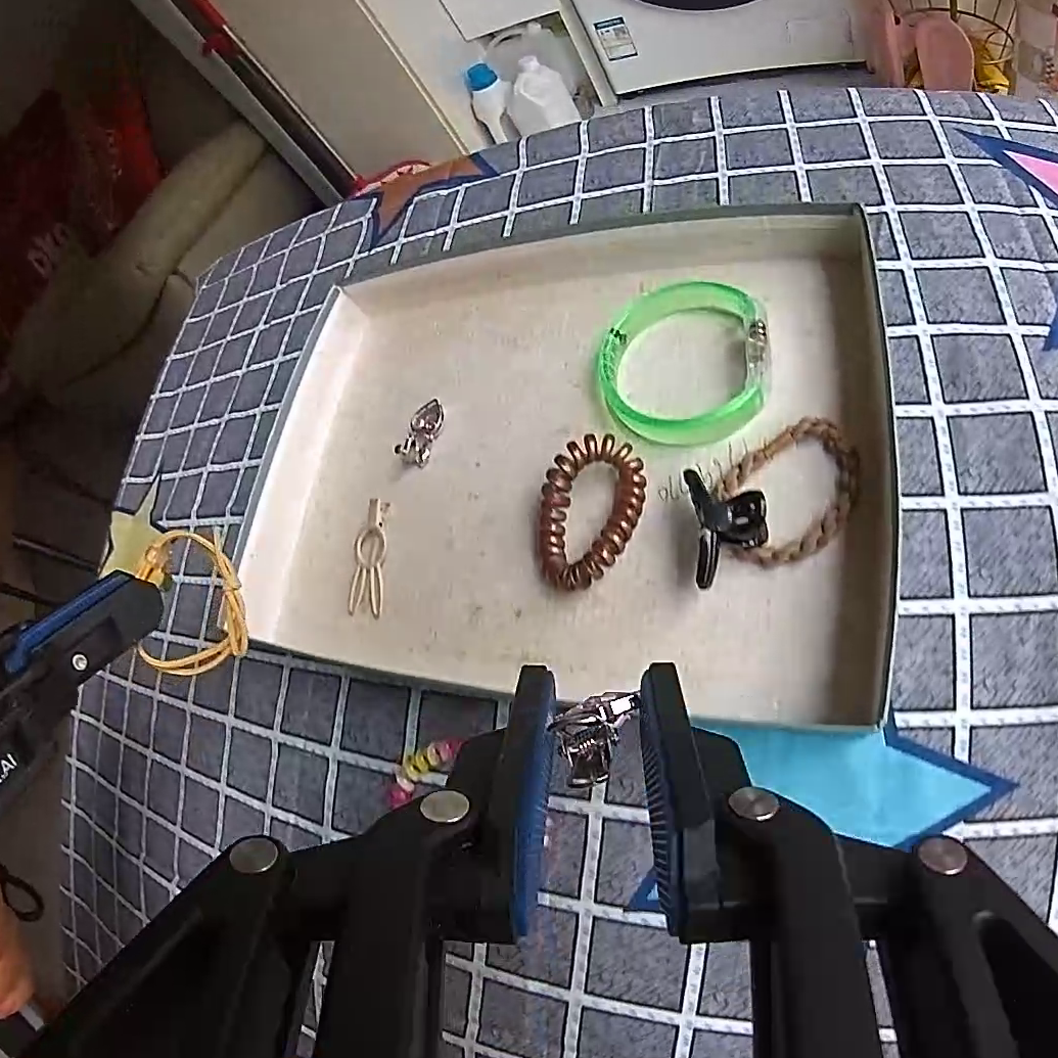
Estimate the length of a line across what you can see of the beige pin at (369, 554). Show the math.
Physical span ~ 5.4 cm
Edge pixels: (364, 610), (375, 498)
Span in pixels = sqrt((375 - 364)**2 + (610 - 498)**2) = 113 px
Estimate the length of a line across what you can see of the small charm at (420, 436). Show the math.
Physical span ~ 3.5 cm
Edge pixels: (405, 464), (440, 403)
Span in pixels = sqrt((440 - 405)**2 + (464 - 403)**2) = 70 px
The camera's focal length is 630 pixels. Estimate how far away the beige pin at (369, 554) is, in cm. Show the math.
Depth = focal length * physical span / span in pixels = 630 * 5.4 / 113 = 30.1 cm
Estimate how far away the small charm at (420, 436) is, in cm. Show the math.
Depth = focal length * physical span / span in pixels = 630 * 3.5 / 70 = 31.5 cm
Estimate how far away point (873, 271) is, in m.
0.212
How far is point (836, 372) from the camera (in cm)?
23.5
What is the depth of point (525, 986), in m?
0.196
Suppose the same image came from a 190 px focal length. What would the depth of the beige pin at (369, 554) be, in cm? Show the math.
Depth = focal length * physical span / span in pixels = 190 * 5.4 / 113 = 9.1 cm
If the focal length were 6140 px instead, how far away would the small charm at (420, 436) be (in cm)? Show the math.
Depth = focal length * physical span / span in pixels = 6140 * 3.5 / 70 = 307.0 cm
